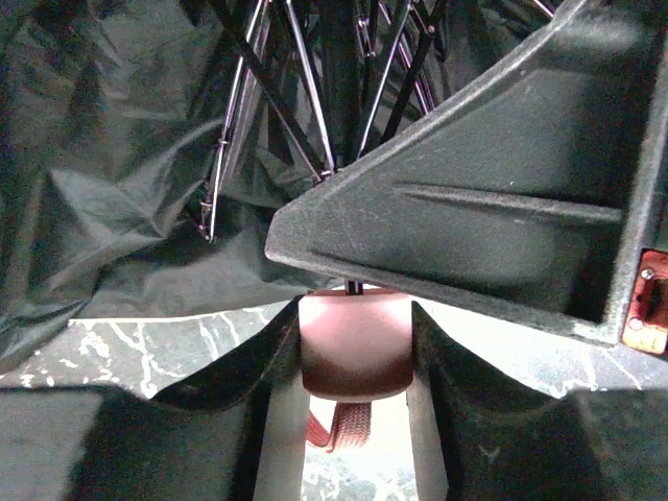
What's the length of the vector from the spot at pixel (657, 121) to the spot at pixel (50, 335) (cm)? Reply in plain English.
It comes to 36.1 centimetres.
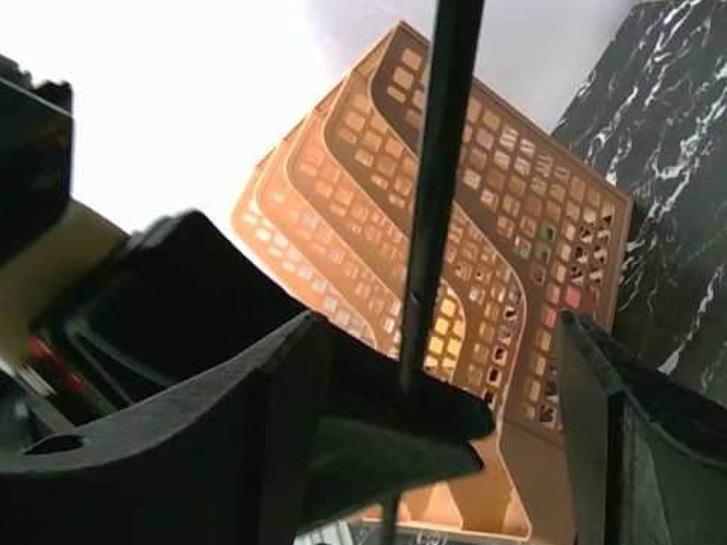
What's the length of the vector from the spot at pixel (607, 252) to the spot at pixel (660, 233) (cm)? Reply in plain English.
It comes to 4.9 centimetres.
